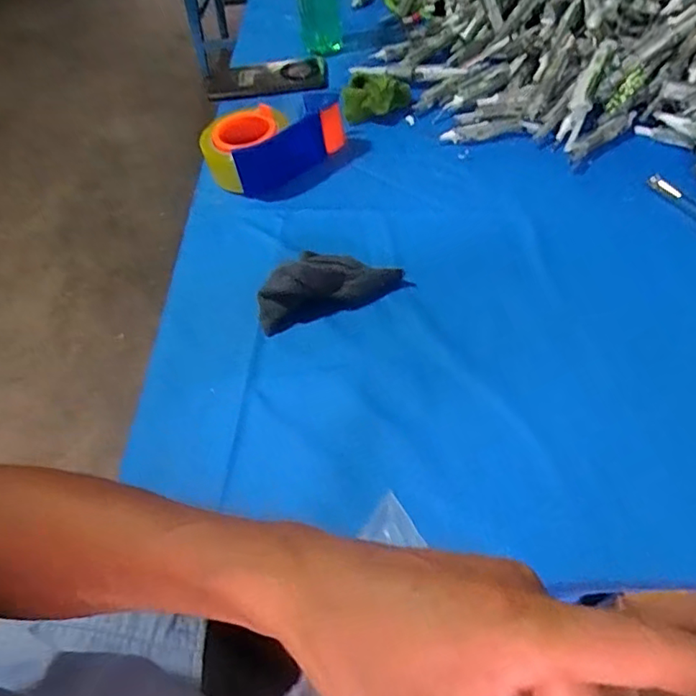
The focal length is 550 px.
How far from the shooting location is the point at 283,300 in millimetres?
508

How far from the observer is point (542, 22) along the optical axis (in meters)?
0.671

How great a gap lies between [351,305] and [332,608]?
1.157 feet

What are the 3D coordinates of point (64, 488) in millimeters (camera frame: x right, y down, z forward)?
(-145, 72, 283)

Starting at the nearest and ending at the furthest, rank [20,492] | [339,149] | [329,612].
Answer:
[329,612]
[20,492]
[339,149]

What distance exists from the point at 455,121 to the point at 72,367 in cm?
111.5

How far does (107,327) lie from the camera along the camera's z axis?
4.629 feet

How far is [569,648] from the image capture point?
17.3 centimetres

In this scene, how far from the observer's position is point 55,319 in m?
1.445

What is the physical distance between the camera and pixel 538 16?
2.269ft

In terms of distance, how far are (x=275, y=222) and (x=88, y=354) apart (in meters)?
0.977

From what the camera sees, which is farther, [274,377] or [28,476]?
[274,377]

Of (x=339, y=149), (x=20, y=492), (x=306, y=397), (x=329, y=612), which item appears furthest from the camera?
(x=339, y=149)

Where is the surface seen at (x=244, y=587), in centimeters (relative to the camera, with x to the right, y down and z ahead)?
(-4.1, 9.4, 21.7)

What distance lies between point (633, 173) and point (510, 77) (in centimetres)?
21.5

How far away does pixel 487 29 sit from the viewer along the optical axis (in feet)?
2.462

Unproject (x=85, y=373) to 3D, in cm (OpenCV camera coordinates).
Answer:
(-64.0, 6.2, 135.1)

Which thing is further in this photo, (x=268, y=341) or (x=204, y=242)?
(x=204, y=242)

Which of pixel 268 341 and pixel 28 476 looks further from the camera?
pixel 268 341

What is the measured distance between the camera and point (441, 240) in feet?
1.885

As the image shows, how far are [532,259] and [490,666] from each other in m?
0.441

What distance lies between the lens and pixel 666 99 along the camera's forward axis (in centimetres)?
57.9

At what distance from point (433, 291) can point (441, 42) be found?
406 millimetres
